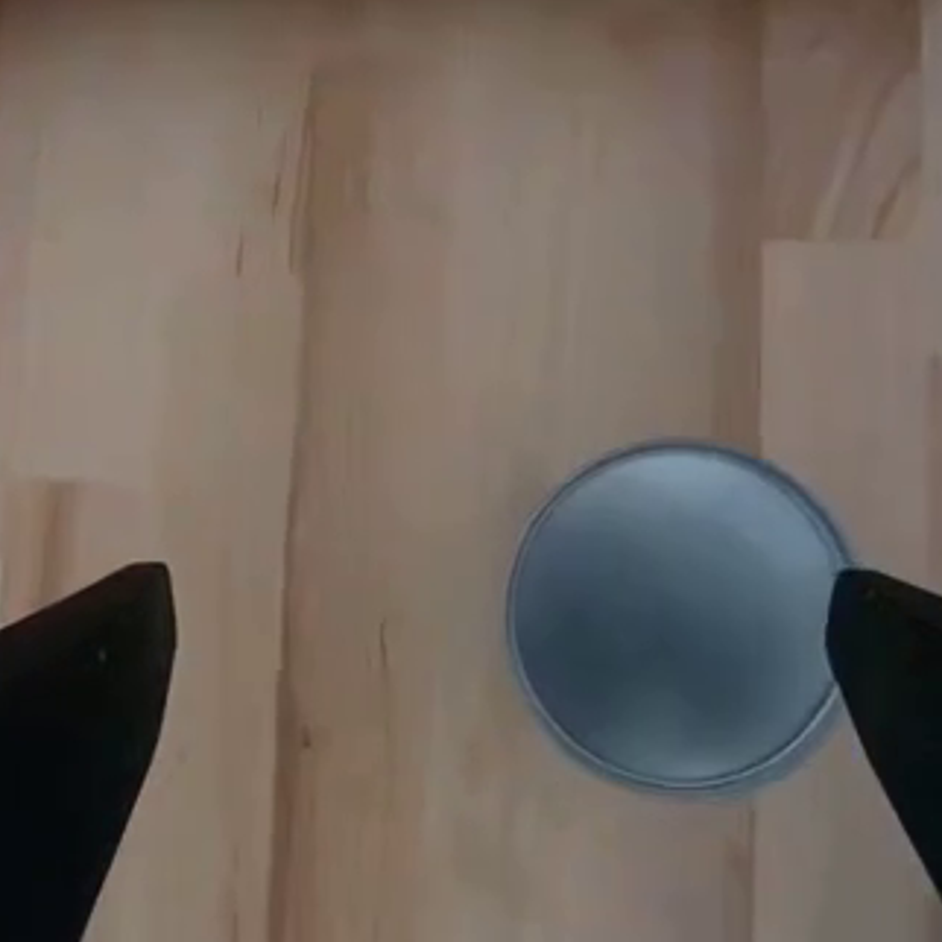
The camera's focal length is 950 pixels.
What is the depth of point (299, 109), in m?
0.302
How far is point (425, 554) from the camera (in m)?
0.283
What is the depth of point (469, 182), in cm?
29.3
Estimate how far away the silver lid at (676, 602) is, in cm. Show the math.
Actual span ≈ 6.5 cm
Endpoints: (658, 789), (693, 443)
Apparent span = √((693 - 658)² + (789 - 443)²) = 348 px
Distance = focal length · actual span / apparent span = 950 · 6.5 / 348 = 17.7 cm
